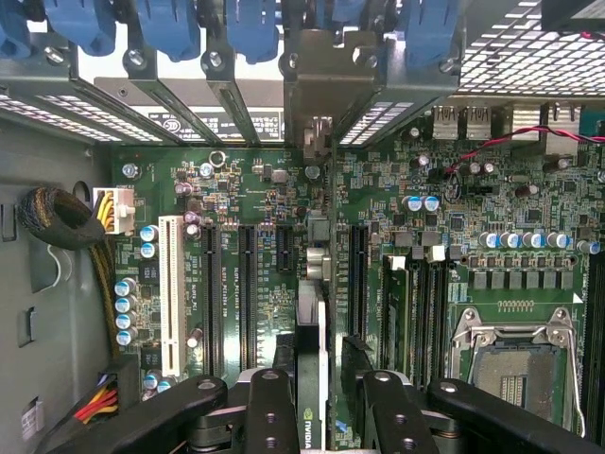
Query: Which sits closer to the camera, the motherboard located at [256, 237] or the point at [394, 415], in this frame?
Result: the point at [394, 415]
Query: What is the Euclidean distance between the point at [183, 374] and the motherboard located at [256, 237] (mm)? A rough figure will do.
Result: 88 mm
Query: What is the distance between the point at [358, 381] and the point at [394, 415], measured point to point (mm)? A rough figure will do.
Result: 24 mm
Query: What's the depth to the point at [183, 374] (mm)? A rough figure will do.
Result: 210 mm
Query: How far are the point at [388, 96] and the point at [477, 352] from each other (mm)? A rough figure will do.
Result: 174 mm
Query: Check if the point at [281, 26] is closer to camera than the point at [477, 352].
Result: yes
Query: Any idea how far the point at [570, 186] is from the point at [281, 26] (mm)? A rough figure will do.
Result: 205 mm
